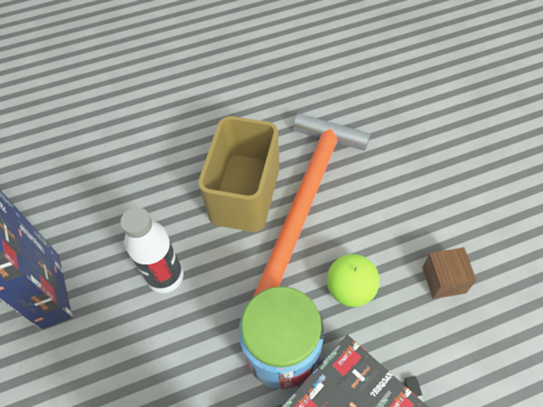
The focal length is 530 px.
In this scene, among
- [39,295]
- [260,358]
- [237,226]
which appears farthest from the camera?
[237,226]

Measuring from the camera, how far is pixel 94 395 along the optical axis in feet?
2.026

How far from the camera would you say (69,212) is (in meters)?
0.742

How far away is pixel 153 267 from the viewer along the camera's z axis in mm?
610

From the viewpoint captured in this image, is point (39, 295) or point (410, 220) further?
point (410, 220)

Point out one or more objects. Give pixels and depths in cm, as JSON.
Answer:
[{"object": "block", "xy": [448, 273], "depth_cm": 62.9}, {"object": "box", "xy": [10, 256], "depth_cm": 52.7}, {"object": "bin", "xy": [241, 174], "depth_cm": 76.1}, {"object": "hammer", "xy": [307, 190], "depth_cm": 71.7}]

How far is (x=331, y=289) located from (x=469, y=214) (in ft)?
0.762

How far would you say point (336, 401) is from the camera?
54.4 cm

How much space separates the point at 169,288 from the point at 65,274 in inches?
5.55

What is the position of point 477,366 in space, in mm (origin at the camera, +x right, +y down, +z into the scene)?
(242, 191, 616)

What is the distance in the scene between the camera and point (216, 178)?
72.6 centimetres

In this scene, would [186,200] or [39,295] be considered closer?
[39,295]

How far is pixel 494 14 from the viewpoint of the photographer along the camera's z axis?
3.002ft

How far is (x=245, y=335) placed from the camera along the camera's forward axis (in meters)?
0.539

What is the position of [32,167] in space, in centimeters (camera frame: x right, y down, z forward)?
(-34.7, -5.2, 78.3)

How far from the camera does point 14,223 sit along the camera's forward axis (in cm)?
57.3

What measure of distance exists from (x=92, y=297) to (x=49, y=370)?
9.6cm

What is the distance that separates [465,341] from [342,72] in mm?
457
